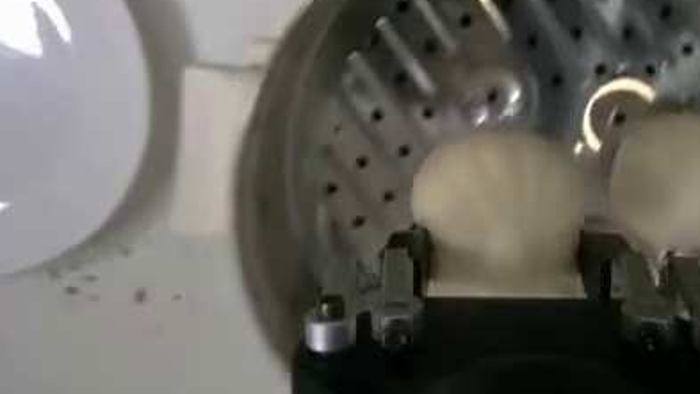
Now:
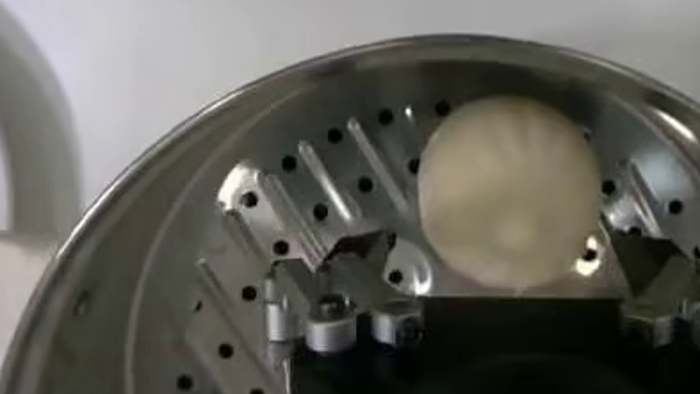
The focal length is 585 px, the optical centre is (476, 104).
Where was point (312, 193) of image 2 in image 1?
[423, 30]
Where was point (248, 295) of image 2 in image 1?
[377, 116]
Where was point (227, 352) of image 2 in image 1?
[362, 163]
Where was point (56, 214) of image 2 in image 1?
[179, 84]
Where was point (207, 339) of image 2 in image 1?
[347, 152]
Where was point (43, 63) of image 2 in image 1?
out of view
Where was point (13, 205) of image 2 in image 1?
[147, 76]
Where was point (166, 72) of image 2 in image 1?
out of view
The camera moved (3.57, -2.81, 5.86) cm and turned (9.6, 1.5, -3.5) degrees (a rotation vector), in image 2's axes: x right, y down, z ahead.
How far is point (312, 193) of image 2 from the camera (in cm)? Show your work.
In image 1: (423, 30)
Lens distortion: small
Without the rotation = (423, 30) rotated by (-9.6, -1.5, 3.5) degrees = (410, 125)
Parallax in x = 410 − 312 = 98 px
Pixels from centre = 410 − 476 = -66 px
Depth = (focal length × move right − pixels from centre × move ahead) / parallax = (585 × 3.57 − (-66) × 5.86) / 98 = (2088.45 − (-386.76)) / 98 = 2475.21 / 98 = 25.3 cm
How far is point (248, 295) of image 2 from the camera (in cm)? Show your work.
In image 1: (377, 116)
Lens distortion: small
Without the rotation = (377, 116) rotated by (-9.6, -1.5, 3.5) degrees = (356, 209)
Parallax in x = 356 − 248 = 108 px
Pixels from centre = 356 − 476 = -120 px
Depth = (focal length × move right − pixels from centre × move ahead) / parallax = (585 × 3.57 − (-120) × 5.86) / 108 = (2088.45 − (-703.2)) / 108 = 2791.65 / 108 = 25.8 cm
